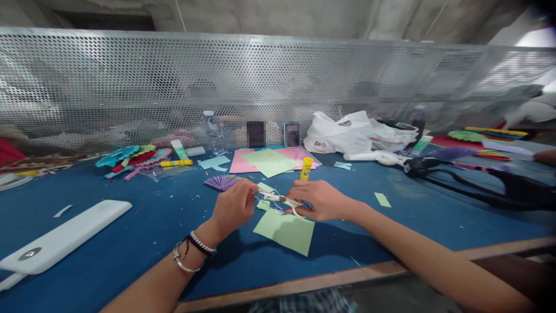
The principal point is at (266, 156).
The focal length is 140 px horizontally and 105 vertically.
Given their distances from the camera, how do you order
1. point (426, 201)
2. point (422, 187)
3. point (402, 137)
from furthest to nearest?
point (402, 137) > point (422, 187) > point (426, 201)

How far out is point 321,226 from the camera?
0.913 feet

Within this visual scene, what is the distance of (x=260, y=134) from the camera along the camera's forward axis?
634 millimetres

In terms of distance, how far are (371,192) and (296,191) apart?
273mm

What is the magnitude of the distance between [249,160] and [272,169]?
117 millimetres

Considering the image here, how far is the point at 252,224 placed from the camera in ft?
0.928

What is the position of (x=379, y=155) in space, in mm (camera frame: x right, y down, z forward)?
(439, -6, 529)

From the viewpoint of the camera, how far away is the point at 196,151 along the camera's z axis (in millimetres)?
584

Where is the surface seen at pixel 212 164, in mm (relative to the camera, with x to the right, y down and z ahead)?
(-204, 40, 520)

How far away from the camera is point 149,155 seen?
521 mm

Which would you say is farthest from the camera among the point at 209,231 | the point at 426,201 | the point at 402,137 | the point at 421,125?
the point at 421,125

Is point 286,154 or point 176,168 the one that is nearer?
point 176,168

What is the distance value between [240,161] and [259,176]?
14.2 cm

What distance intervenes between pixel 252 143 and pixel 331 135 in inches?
13.37

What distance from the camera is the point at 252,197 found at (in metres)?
0.226

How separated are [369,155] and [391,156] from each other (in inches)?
3.65

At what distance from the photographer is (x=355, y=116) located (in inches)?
19.31

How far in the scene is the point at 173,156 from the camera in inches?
22.34

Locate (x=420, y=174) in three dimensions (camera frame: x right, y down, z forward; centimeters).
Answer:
(47.7, 7.4, 42.0)

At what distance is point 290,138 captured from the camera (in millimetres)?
637

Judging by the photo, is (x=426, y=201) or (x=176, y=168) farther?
(x=176, y=168)

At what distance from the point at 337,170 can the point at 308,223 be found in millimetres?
282

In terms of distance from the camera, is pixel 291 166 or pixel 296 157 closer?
pixel 291 166
